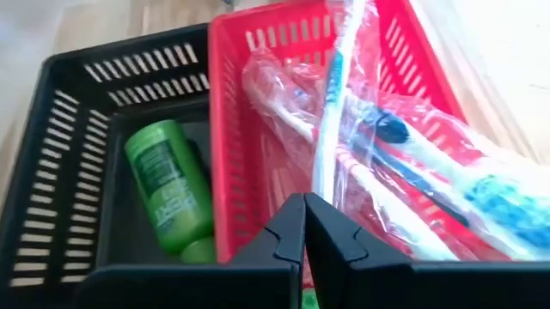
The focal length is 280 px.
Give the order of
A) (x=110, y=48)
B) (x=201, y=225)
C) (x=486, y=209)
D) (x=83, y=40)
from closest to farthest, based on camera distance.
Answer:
(x=486, y=209) < (x=201, y=225) < (x=110, y=48) < (x=83, y=40)

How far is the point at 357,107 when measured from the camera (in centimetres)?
13.8

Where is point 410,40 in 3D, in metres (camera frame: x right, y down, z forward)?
(0.070, -0.062, 0.150)

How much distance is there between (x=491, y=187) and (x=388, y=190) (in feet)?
0.122

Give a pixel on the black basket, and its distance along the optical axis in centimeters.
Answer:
(77, 129), 18.0 centimeters

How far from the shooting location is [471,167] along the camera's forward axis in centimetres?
10.0

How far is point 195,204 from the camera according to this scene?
0.156 meters

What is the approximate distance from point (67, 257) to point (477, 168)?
208 millimetres

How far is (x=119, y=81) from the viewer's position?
192 millimetres

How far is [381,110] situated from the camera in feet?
0.440

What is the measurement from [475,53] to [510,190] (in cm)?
15.6

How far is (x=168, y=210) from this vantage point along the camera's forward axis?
0.510ft

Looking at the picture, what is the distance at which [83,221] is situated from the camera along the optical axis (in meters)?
0.170

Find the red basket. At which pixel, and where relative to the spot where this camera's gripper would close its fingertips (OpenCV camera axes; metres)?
[257, 102], offset (-0.025, -0.050, 0.062)

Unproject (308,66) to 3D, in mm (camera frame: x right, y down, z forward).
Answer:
(18, -56, 177)

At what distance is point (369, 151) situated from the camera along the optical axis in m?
0.131

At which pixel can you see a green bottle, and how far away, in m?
[168,185], 0.160 m

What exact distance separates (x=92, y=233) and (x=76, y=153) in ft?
0.172

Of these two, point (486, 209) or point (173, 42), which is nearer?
point (486, 209)

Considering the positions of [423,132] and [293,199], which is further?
[423,132]
